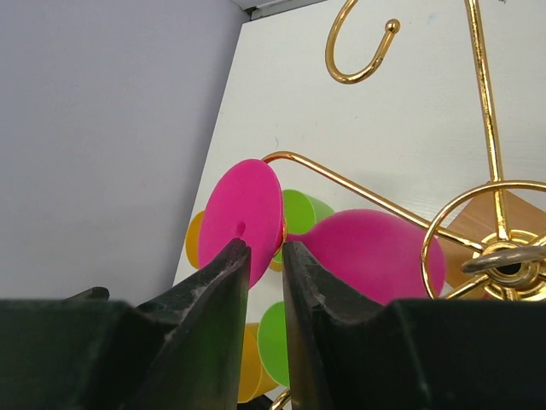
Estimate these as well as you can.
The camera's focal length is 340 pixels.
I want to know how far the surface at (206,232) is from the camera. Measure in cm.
About 21 cm.
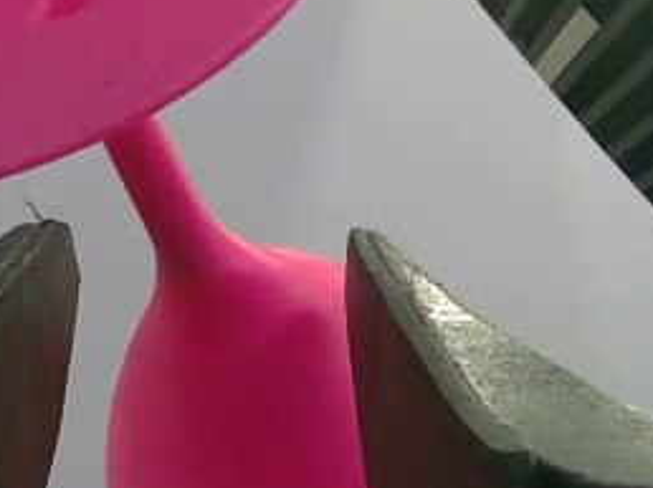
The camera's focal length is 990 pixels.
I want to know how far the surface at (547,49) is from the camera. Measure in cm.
About 375 cm.
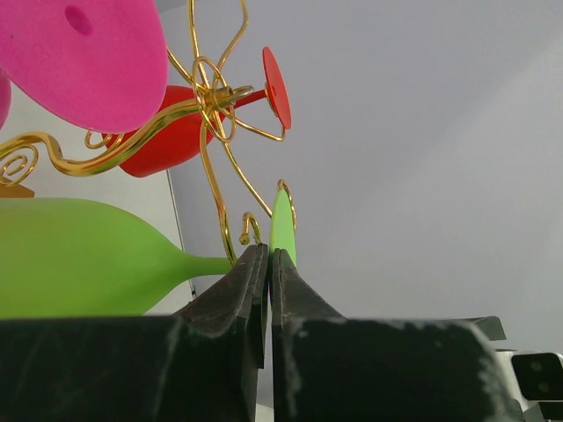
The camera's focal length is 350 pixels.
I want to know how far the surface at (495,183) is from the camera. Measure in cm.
About 74 cm.
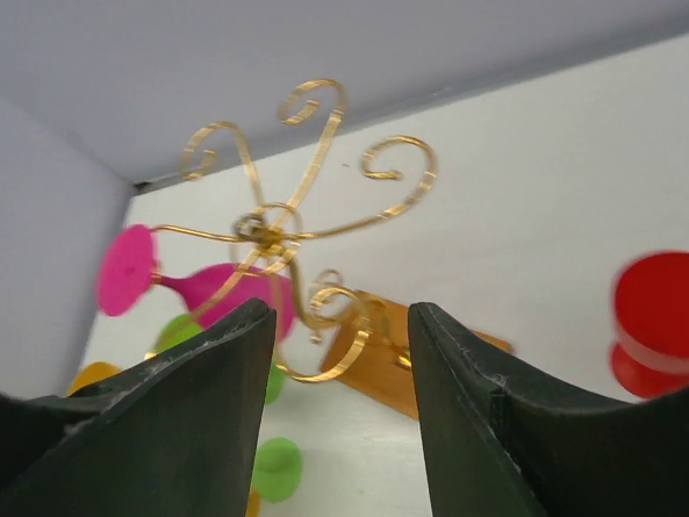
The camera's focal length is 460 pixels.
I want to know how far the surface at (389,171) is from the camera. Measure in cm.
About 71 cm.
